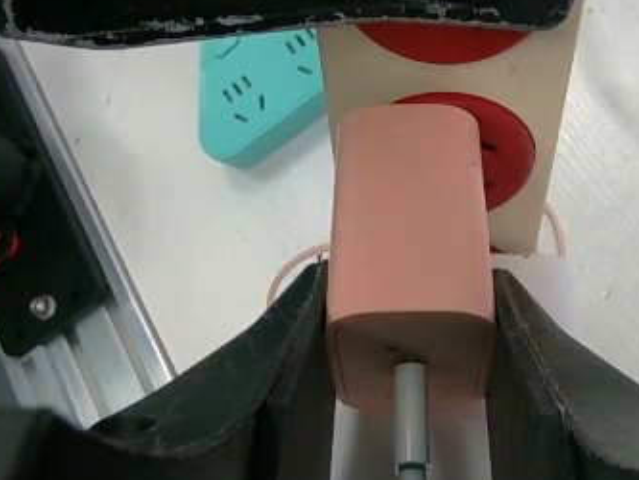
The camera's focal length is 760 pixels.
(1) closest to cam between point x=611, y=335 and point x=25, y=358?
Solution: point x=611, y=335
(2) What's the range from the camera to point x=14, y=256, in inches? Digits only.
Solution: 18.3
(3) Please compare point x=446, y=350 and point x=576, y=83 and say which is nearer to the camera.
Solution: point x=446, y=350
